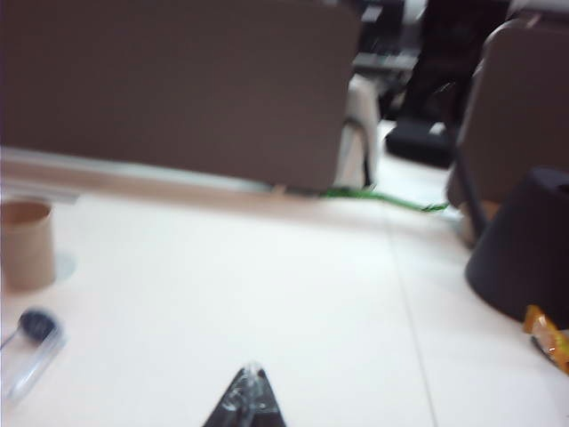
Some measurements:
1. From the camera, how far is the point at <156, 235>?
approx. 0.599 m
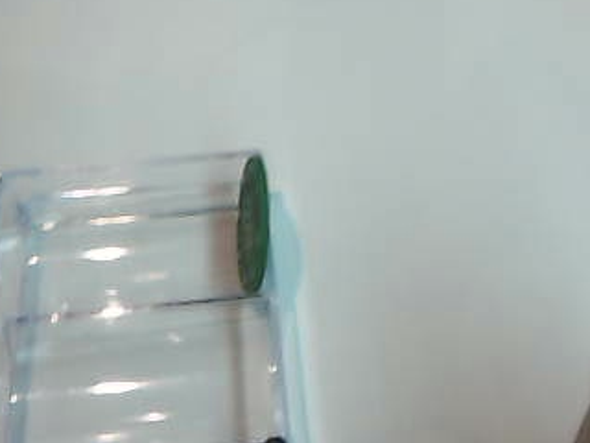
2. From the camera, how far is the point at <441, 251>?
approx. 0.258 m
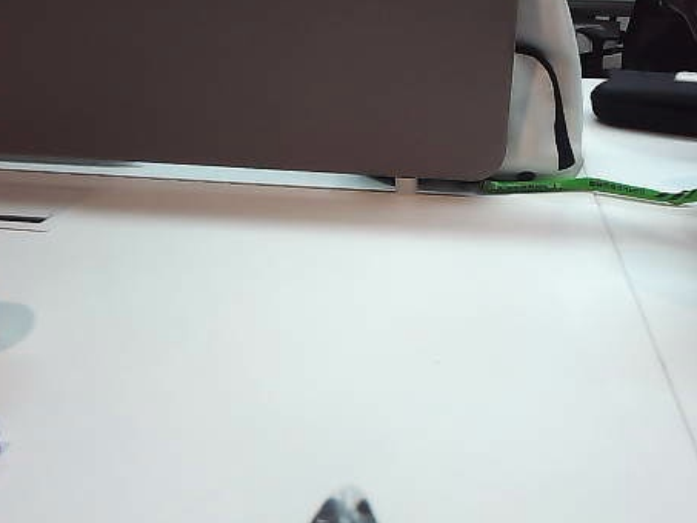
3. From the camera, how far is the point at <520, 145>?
approx. 0.739 m
